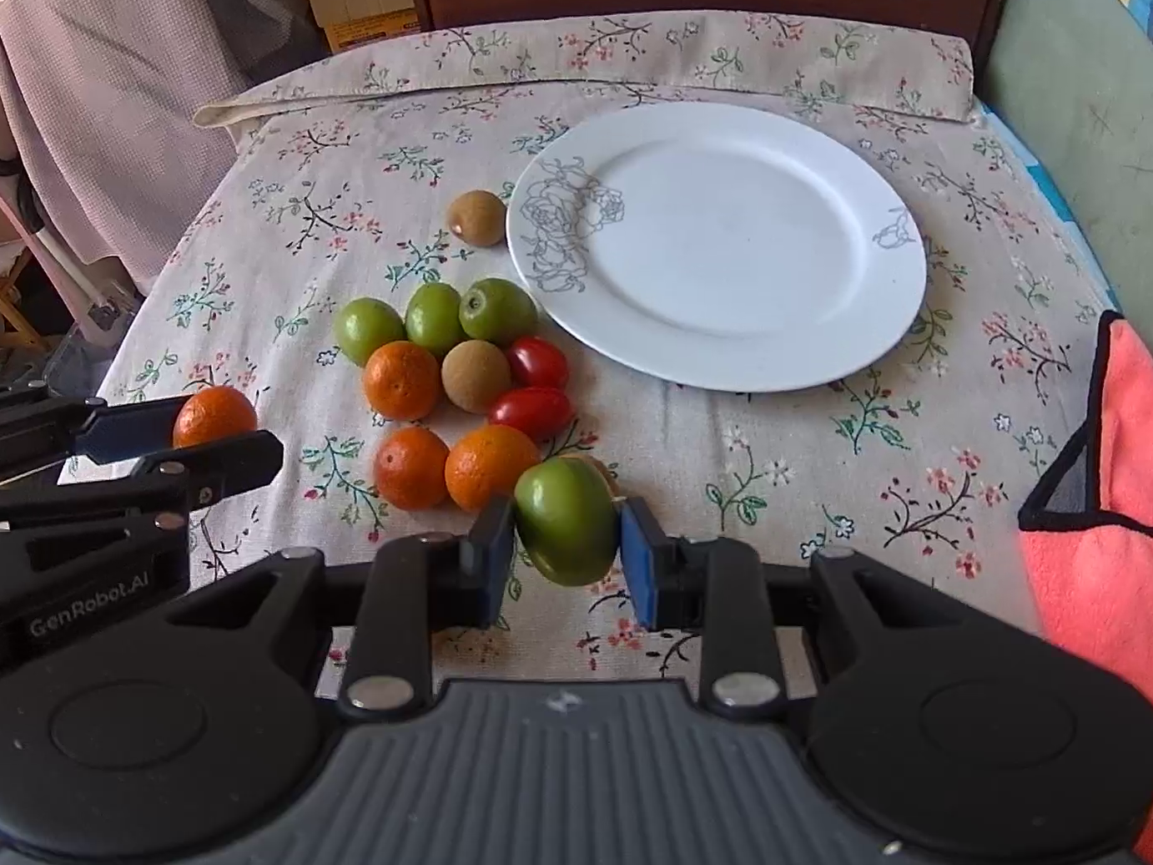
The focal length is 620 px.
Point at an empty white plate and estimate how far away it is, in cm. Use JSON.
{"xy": [739, 336], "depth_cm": 25.3}
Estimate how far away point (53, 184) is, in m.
0.513
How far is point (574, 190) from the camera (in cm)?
31.0
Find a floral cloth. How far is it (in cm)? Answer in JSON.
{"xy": [778, 469], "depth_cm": 22.3}
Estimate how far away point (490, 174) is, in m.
0.338
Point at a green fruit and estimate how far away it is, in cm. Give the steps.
Pixel: (567, 521)
Opposite edges: (559, 457), (576, 586)
Size in the image = √((576 - 559)² + (586 - 457)²) = 130 px
Physical size ≈ 3.1 cm
Distance = focal length · physical size / size in the image = 620 · 3.1 / 130 = 14.8 cm
